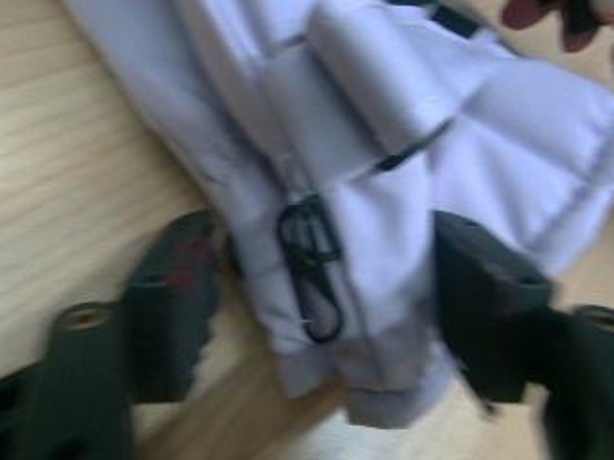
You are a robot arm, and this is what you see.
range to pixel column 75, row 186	10.3 cm
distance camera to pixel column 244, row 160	9.5 cm
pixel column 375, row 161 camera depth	8.1 cm
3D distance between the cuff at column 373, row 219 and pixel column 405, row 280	1.4 cm
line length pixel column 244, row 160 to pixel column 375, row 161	3.1 cm
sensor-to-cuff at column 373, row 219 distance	8.6 cm
